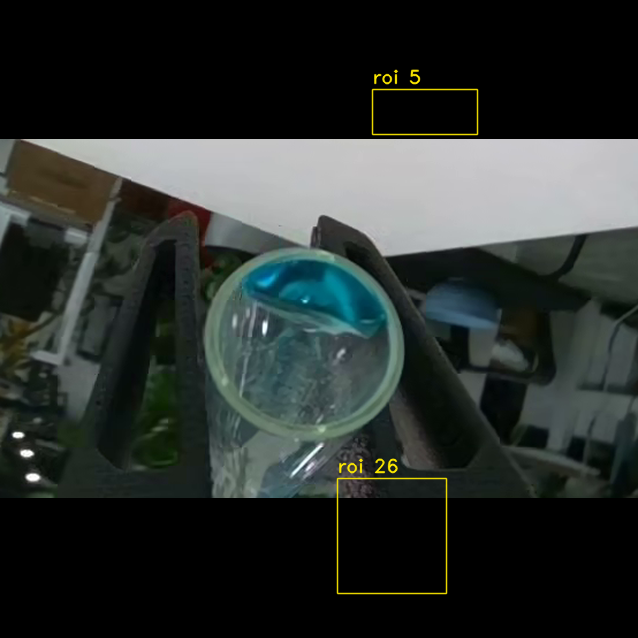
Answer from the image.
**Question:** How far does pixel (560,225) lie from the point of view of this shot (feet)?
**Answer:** 1.1

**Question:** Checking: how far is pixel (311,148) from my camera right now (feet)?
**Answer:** 1.0

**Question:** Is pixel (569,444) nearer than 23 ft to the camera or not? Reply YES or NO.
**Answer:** YES.

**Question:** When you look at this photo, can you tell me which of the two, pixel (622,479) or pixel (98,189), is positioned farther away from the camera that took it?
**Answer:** pixel (622,479)

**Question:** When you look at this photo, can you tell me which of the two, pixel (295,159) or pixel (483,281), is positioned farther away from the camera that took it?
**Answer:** pixel (483,281)

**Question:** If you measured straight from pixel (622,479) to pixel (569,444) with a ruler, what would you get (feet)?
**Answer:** 0.7

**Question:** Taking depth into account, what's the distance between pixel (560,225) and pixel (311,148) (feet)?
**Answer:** 0.4

